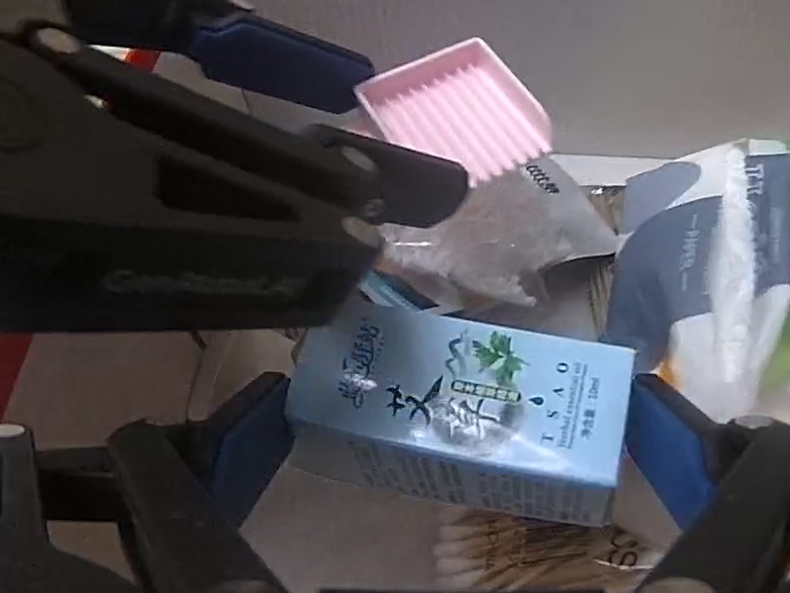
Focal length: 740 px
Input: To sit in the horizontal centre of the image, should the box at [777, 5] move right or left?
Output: left
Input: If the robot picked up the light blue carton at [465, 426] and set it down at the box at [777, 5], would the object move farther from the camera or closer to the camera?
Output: farther
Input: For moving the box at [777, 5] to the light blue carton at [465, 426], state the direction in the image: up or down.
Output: down
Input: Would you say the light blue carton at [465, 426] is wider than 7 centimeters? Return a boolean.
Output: false
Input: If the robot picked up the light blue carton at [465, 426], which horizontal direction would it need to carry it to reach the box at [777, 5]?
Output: right
